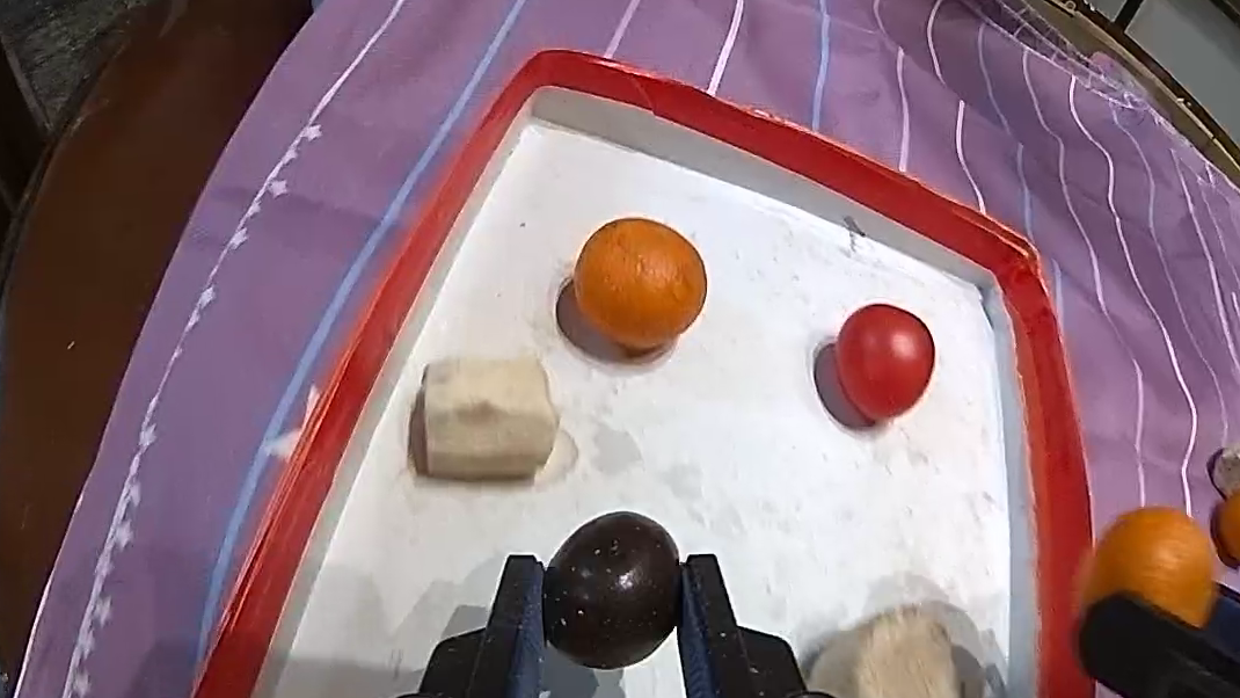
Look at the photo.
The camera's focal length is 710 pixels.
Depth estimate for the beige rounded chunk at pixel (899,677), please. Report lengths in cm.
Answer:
It's roughly 14.0 cm from the lens.
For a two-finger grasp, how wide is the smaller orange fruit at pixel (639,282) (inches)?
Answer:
Maybe 1.4 in.
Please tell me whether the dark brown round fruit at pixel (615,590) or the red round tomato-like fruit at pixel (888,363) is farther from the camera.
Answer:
I'd go with the red round tomato-like fruit.
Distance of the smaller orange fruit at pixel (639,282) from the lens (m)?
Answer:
It's 0.180 m away.
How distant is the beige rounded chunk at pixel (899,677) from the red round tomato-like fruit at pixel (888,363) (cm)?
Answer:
Somewhere around 8.8 cm.
